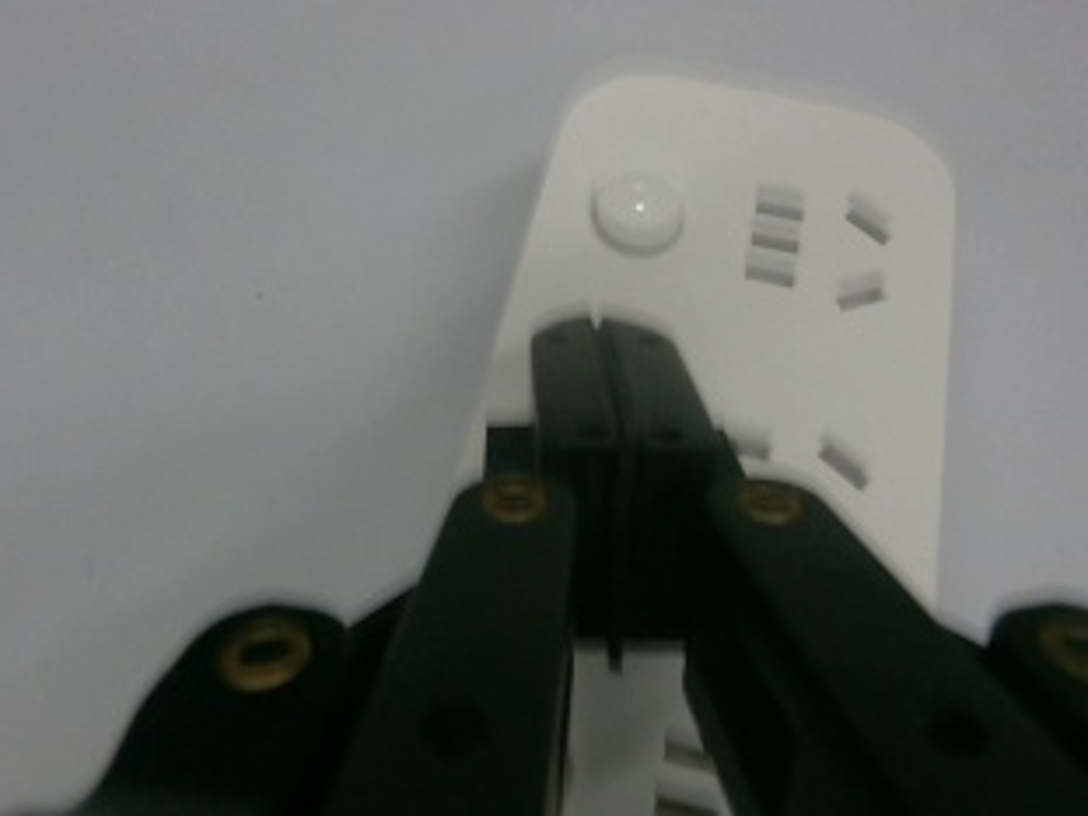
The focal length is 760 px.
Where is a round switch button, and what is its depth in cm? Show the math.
Position in the image: (638, 208)
Edge pixels: (592, 213), (680, 213)
Size in pixels = 680 - 592 = 88 px
Actual size ≈ 1.4 cm
Depth = focal length × actual size / size in pixels = 760 × 1.4 / 88 = 12.1 cm
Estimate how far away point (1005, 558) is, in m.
0.135
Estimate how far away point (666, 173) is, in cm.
13.0
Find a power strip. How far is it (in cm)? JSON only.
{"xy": [830, 351], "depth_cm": 11.7}
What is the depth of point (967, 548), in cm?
13.5
